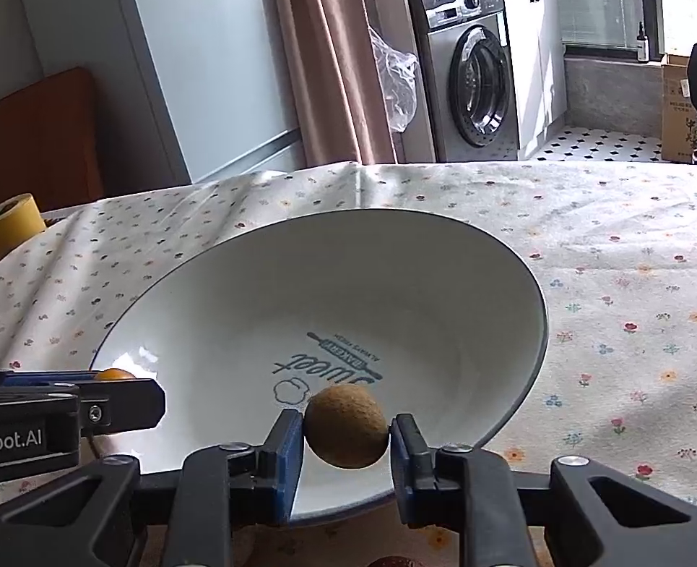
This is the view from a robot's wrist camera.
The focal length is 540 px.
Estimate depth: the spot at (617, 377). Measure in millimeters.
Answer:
Its depth is about 212 millimeters.
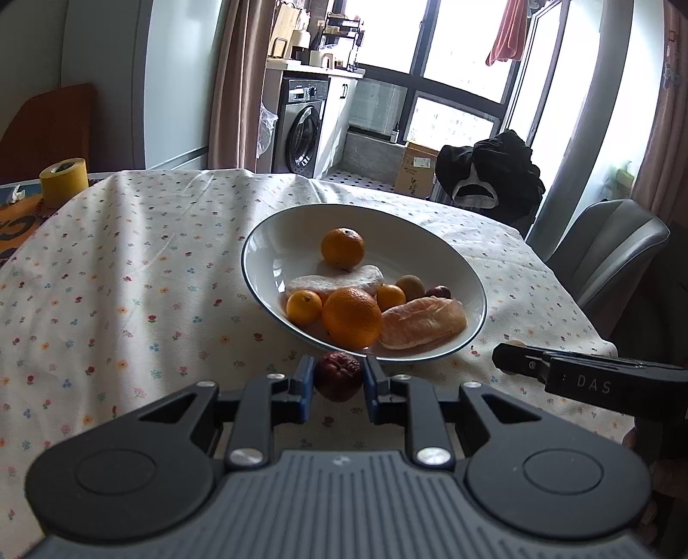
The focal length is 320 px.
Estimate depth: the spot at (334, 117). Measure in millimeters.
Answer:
Its depth is about 2103 millimeters.
